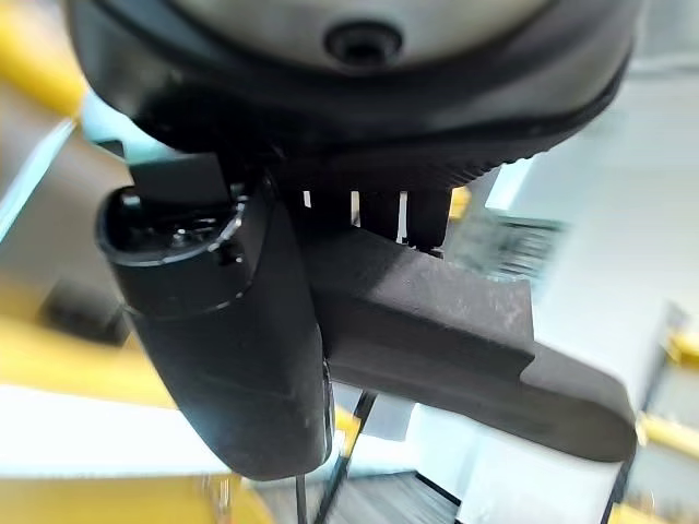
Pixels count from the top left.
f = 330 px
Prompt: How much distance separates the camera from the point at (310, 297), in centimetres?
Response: About 7.3 centimetres.

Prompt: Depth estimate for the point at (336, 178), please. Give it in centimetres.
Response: Estimated at 6.8 centimetres.

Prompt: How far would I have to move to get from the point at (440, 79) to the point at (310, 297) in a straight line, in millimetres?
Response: Approximately 47 millimetres.

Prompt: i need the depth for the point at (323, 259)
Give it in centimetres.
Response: The point at (323, 259) sits about 8.2 centimetres away.

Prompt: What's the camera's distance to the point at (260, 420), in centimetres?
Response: I'd estimate 7.5 centimetres.

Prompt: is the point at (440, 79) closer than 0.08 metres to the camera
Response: yes

